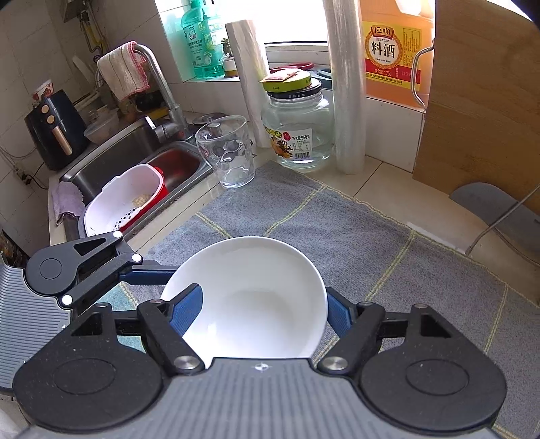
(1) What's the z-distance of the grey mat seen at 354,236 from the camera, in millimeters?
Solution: Approximately 290 millimeters.
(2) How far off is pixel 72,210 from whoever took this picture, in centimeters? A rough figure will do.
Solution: Approximately 53 centimeters.
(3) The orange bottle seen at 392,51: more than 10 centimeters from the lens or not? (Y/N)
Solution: Y.
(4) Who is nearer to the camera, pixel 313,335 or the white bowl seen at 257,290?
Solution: Pixel 313,335.
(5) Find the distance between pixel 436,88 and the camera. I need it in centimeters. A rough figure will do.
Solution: Approximately 19 centimeters.
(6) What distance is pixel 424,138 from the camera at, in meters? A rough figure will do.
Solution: Approximately 0.23 meters.
